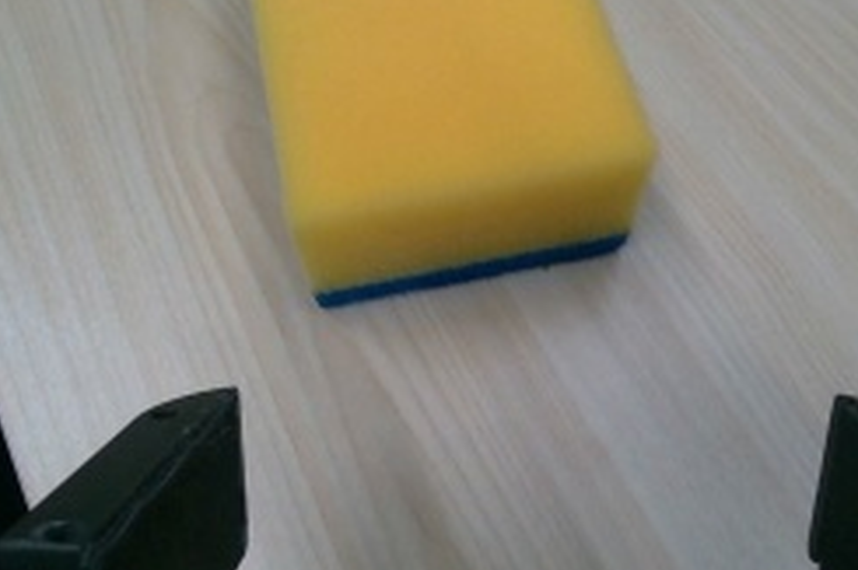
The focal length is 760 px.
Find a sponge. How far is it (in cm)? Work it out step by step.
Location: (439, 103)
Edges: (276, 133), (628, 75)
Apparent size = sqrt((628 - 276)^2 + (133 - 75)^2) = 357 px
Real size: about 6.8 cm
Depth = focal length * real size / apparent size = 760 * 6.8 / 357 = 14.5 cm
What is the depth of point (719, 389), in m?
0.16
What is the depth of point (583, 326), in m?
0.16
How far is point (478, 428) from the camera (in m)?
0.15
